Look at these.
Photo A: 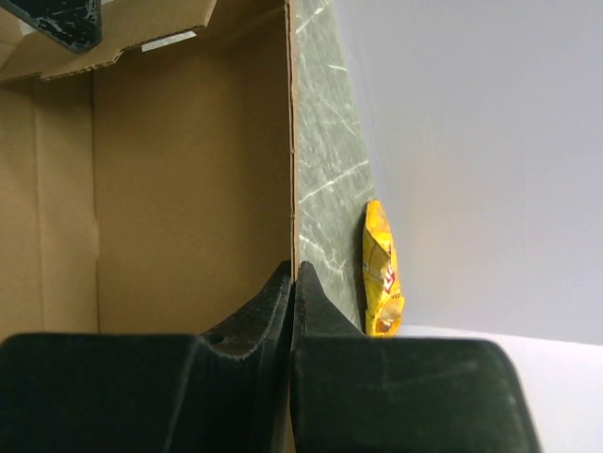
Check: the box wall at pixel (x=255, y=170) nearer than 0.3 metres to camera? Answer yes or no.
Yes.
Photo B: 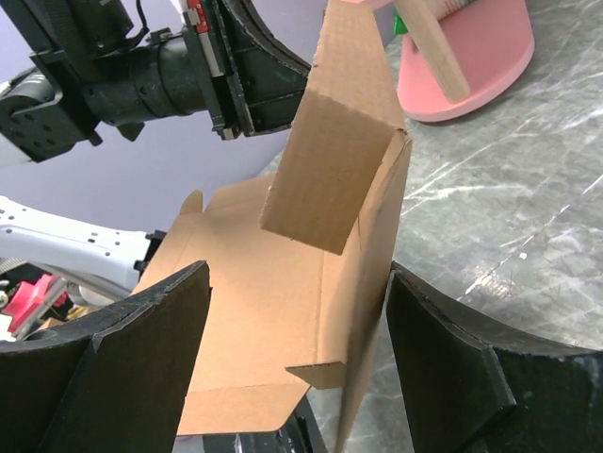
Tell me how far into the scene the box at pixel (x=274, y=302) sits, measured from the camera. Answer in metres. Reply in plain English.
Somewhere near 0.230 metres.
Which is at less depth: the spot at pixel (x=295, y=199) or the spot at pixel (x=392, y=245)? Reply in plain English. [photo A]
Closer: the spot at pixel (x=295, y=199)
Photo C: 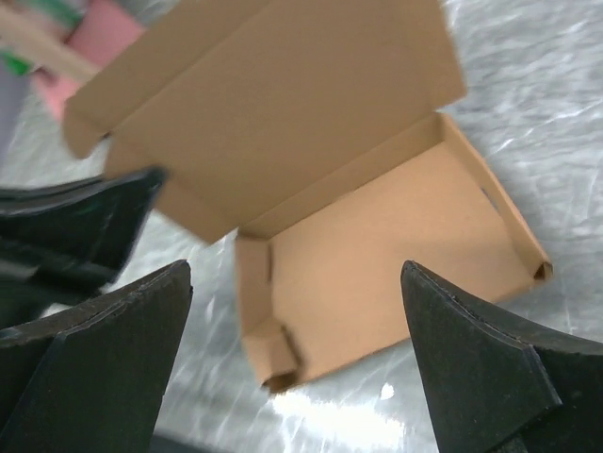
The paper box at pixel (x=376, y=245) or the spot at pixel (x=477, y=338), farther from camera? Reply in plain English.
The paper box at pixel (x=376, y=245) is more distant.
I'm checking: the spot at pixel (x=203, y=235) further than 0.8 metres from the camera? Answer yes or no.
No.
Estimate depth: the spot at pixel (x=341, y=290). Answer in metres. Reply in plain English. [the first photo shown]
It's 0.518 metres away.
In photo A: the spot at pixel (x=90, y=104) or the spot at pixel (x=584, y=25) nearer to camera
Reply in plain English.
It's the spot at pixel (x=90, y=104).
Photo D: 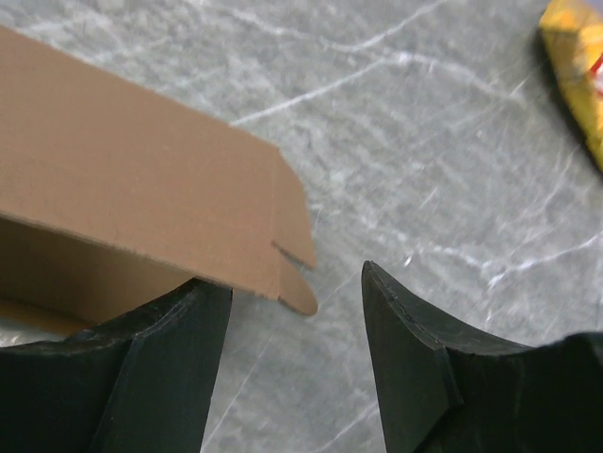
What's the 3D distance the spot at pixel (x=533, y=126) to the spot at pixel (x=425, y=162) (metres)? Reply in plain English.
I'd say 0.150 metres.
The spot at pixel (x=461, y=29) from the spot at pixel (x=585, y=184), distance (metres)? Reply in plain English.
Around 0.210 metres.
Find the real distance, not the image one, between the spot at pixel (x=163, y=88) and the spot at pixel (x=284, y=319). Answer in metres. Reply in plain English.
I get 0.181 metres.
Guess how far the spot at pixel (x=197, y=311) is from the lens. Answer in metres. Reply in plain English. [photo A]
0.178 metres or so.
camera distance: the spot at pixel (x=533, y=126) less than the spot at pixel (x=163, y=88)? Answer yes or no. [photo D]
No.
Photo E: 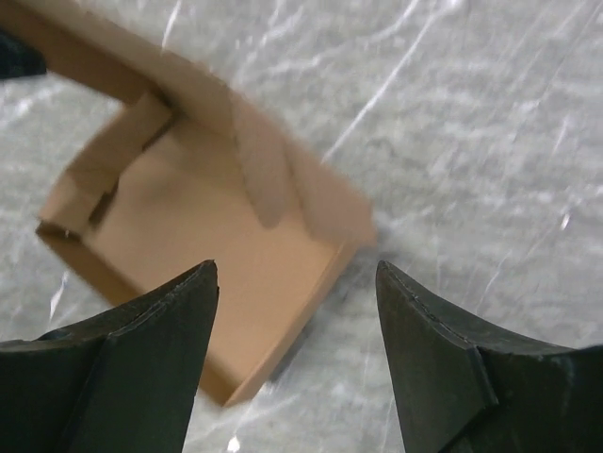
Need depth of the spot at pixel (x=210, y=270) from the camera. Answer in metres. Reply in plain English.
I'd say 0.137 metres.
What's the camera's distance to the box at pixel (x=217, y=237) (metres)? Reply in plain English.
Its depth is about 0.268 metres.
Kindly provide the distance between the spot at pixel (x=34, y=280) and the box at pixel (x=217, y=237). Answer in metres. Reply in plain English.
Close to 0.162 metres.
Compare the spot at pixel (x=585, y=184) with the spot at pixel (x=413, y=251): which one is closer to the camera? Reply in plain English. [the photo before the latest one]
The spot at pixel (x=413, y=251) is the nearer one.
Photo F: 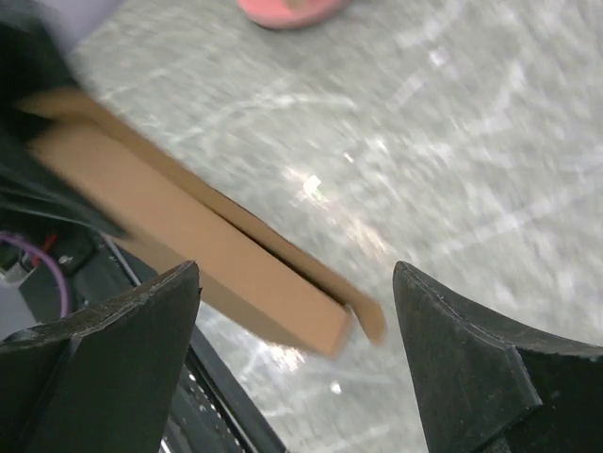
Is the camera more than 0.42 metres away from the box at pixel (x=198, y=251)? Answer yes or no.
No.
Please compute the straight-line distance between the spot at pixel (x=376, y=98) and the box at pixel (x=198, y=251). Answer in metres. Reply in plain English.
~0.323 metres
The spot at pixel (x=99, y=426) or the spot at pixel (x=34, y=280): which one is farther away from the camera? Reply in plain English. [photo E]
The spot at pixel (x=34, y=280) is further.
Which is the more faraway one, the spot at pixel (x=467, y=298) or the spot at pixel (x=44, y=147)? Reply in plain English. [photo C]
The spot at pixel (x=44, y=147) lies farther out.
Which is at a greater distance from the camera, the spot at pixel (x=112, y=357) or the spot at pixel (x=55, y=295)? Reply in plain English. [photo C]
Looks like the spot at pixel (x=55, y=295).
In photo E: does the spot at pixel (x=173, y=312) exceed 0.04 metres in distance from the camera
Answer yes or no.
Yes.
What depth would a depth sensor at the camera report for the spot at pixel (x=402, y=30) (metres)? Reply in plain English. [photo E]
It's roughly 0.286 metres from the lens.
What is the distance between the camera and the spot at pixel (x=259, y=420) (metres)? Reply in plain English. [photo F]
About 0.366 metres from the camera.
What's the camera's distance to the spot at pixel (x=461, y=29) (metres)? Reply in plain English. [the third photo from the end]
Looks like 0.373 metres.
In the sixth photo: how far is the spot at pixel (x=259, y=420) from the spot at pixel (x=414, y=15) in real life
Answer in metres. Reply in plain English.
Straight line: 0.503 metres.
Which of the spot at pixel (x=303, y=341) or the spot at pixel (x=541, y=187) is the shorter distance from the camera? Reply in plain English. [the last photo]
The spot at pixel (x=303, y=341) is nearer the lens.
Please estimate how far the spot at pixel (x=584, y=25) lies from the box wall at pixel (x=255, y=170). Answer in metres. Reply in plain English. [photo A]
About 0.470 metres, straight-line.
